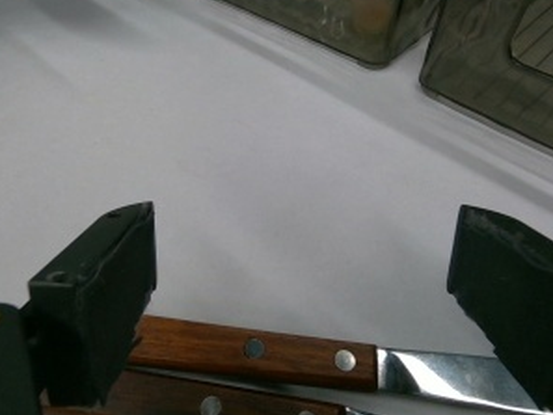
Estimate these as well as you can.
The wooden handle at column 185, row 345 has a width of 1.4 centimeters.
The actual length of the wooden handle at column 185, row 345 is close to 7.0 centimeters.
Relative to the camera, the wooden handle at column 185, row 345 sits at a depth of 12.2 centimeters.
